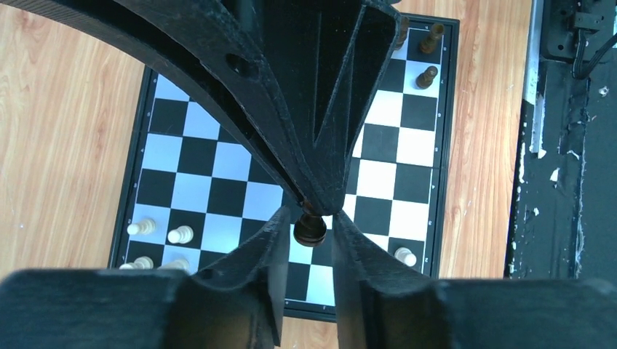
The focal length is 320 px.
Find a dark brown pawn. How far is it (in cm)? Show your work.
Location: (429, 43)
Endpoints: (423, 52), (440, 24)
Size in pixels = √((440 - 423)² + (52 - 24)²) = 33 px
True size ≈ 3.0 cm
Depth = focal length × true size / size in pixels = 320 × 3.0 / 33 = 29.1 cm
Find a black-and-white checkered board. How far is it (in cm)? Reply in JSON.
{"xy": [207, 189], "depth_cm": 30.7}
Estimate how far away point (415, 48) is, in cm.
32.2
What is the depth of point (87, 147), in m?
0.333
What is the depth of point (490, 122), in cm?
33.5
